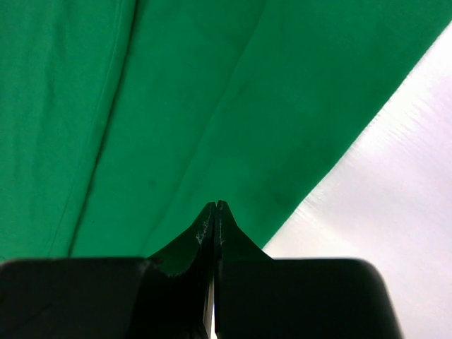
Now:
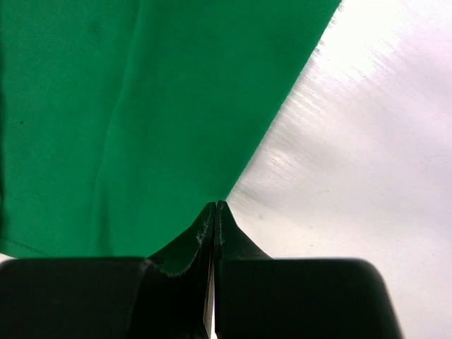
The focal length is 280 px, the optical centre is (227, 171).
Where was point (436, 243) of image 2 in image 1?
out of view
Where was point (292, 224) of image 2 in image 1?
hidden
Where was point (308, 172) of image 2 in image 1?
hidden
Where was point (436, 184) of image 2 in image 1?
hidden
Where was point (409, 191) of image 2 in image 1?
hidden
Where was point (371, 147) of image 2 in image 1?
hidden
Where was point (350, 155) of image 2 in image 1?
hidden
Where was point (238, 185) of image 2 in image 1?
hidden
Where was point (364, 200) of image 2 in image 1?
hidden
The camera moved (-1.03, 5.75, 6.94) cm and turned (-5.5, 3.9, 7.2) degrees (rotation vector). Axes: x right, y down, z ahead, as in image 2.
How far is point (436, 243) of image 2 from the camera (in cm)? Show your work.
In image 1: out of view, so can't triangulate
Depth by eye ≈ 17.3 cm
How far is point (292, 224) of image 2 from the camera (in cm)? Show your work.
In image 1: hidden, so can't triangulate
Depth by eye ≈ 17.7 cm
